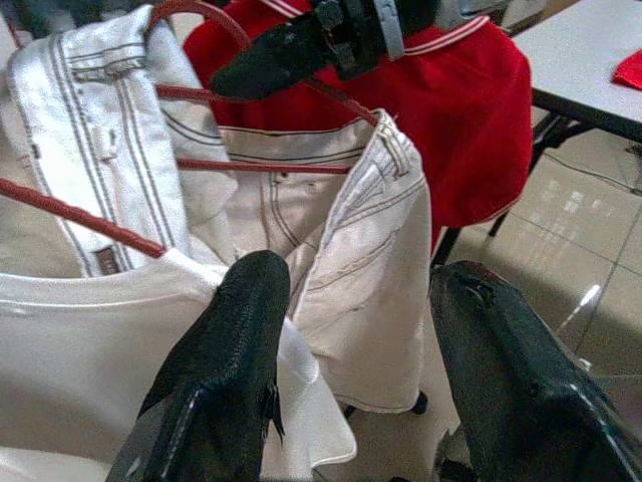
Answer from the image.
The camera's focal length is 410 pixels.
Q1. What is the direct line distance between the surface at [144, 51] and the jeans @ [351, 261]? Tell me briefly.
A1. About 21.6 centimetres.

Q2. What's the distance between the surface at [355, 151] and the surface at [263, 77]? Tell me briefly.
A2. Roughly 14.7 centimetres.

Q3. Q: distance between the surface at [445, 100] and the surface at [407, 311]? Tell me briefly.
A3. Roughly 22.7 centimetres in a straight line.

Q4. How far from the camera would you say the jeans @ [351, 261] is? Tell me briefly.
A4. 35.4 centimetres from the camera.

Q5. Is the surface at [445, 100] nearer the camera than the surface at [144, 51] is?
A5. no

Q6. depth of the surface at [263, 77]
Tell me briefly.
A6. The depth is 24.8 centimetres.

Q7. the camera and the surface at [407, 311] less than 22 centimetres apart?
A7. no

